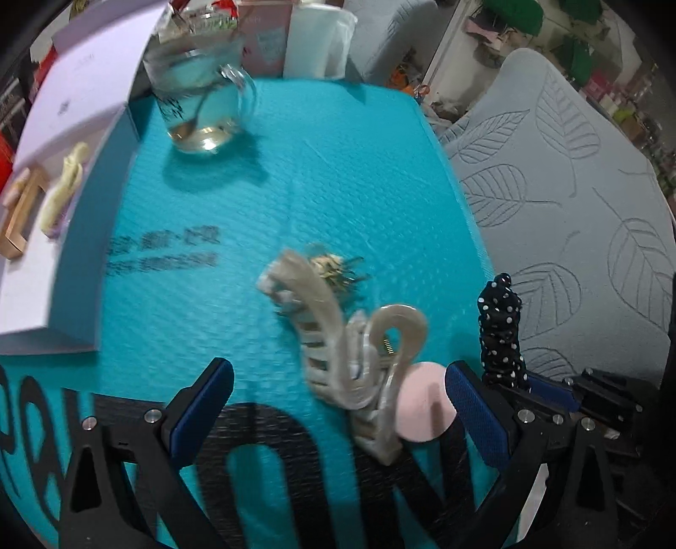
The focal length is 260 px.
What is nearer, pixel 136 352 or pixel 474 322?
pixel 136 352

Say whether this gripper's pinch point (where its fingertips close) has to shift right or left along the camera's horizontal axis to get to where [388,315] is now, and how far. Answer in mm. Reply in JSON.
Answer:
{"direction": "right", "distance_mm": 25}

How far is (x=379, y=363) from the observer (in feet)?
0.39

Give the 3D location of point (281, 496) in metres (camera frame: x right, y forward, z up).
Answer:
(-0.034, 0.117, -0.128)

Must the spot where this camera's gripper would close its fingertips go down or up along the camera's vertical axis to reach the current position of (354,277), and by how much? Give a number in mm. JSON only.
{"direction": "up", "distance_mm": 40}

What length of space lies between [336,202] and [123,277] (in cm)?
17.7

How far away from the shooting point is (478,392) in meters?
0.08

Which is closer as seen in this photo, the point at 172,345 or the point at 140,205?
the point at 172,345

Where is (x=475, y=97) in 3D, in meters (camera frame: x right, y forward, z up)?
(1.005, 1.308, 1.370)

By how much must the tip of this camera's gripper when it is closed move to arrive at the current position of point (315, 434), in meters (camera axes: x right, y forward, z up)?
(-0.012, 0.006, -0.054)

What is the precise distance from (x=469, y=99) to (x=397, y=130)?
6.122 feet

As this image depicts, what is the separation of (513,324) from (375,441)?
0.307 feet

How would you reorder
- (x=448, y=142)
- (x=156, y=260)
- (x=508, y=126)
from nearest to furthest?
(x=156, y=260) < (x=508, y=126) < (x=448, y=142)

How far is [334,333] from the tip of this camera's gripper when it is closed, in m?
0.03

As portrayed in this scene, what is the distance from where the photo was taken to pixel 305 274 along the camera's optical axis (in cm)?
10.7

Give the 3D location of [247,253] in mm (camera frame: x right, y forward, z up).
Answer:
(-61, 170, 23)

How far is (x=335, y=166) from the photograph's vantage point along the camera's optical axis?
8.41 inches

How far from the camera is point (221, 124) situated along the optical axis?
0.18 meters

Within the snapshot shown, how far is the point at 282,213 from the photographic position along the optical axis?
0.19 m

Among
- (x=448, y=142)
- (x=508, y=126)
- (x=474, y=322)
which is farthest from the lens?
(x=448, y=142)

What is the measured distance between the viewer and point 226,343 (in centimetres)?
14.6

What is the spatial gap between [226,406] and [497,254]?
0.30 metres

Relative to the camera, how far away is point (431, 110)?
147.6 centimetres

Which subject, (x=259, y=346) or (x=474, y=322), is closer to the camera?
(x=259, y=346)

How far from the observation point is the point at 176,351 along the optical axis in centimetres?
13.7

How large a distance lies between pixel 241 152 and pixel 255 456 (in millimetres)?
242

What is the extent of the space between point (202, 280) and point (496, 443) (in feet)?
0.59
